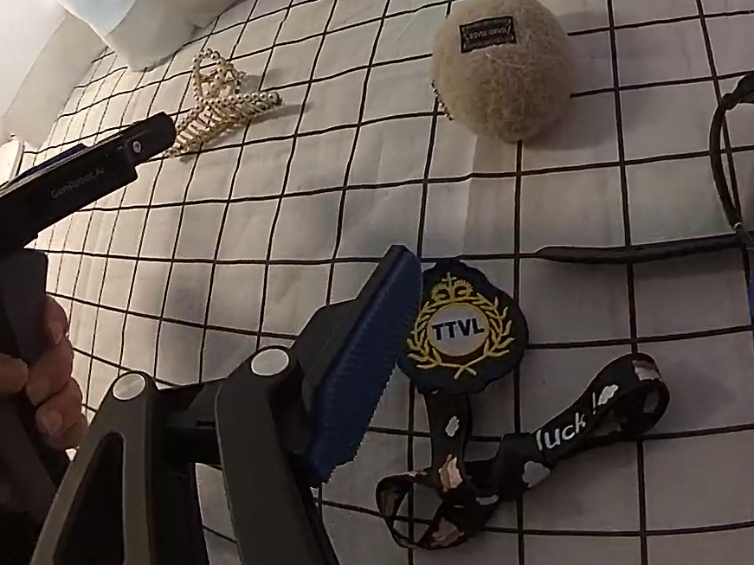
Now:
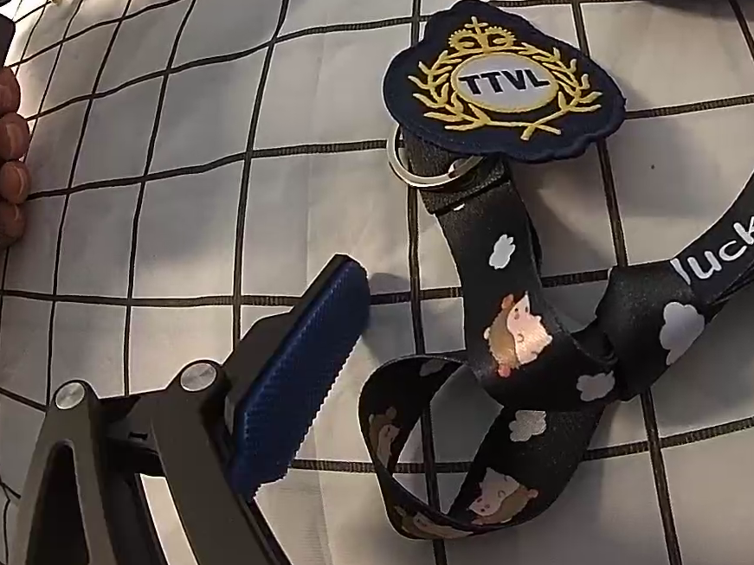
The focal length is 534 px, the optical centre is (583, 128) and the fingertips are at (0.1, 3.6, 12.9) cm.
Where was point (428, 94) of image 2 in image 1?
[412, 339]
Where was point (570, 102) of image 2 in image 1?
[491, 348]
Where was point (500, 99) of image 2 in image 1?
[452, 344]
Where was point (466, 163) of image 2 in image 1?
[426, 387]
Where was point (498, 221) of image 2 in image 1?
[453, 405]
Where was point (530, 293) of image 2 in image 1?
[459, 456]
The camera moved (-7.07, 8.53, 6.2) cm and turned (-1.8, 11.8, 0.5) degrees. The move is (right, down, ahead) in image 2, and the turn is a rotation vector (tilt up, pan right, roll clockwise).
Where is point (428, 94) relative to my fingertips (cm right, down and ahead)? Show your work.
In image 1: (412, 339)
Lens distortion: too large to triangulate
Estimated depth ~ 11.4 cm
Right of the camera = (x - centre x) * depth / focal length = (428 - 583) * 11.4 / 534 = -3.3 cm
Down from the camera = (y - centre y) * depth / focal length = (94 - 128) * 11.4 / 534 = -0.7 cm
Offset = (right, down, depth) - fingertips = (-3.3, -0.7, 11.4) - (0.1, 3.6, 12.9) = (-3.4, -4.3, -1.5) cm
Between the fingers? no
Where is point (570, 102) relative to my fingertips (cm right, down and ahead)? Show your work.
In image 1: (491, 348)
Lens distortion: too large to triangulate
Estimated depth ~ 12.1 cm
Right of the camera = (x - centre x) * depth / focal length = (570 - 583) * 12.1 / 534 = -0.3 cm
Down from the camera = (y - centre y) * depth / focal length = (102 - 128) * 12.1 / 534 = -0.6 cm
Offset = (right, down, depth) - fingertips = (-0.3, -0.6, 12.1) - (0.1, 3.6, 12.9) = (-0.4, -4.2, -0.8) cm
Between the fingers? no
